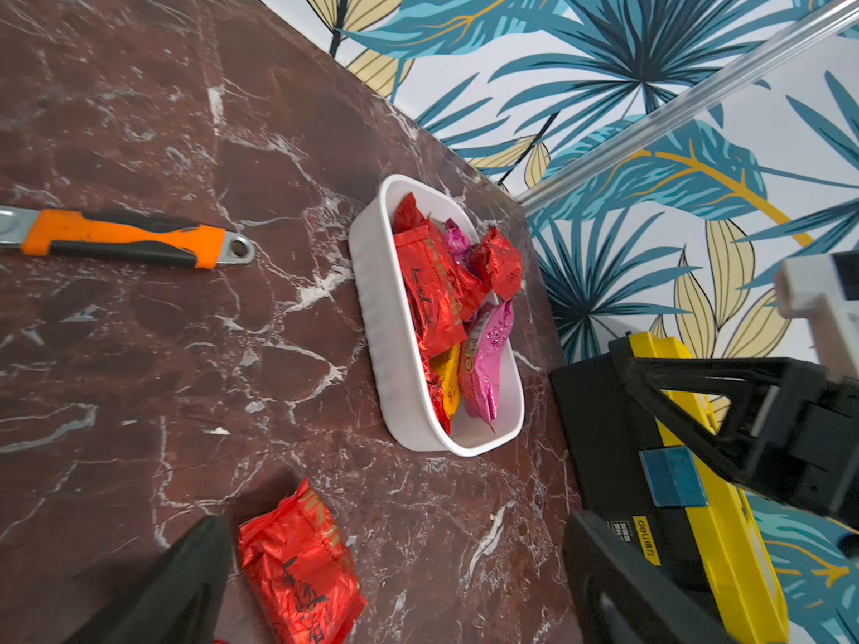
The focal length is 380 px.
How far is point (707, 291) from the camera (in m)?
0.626
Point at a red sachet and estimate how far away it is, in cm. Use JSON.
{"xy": [294, 553], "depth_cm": 22.4}
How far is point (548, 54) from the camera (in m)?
0.553
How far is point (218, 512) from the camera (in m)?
0.217
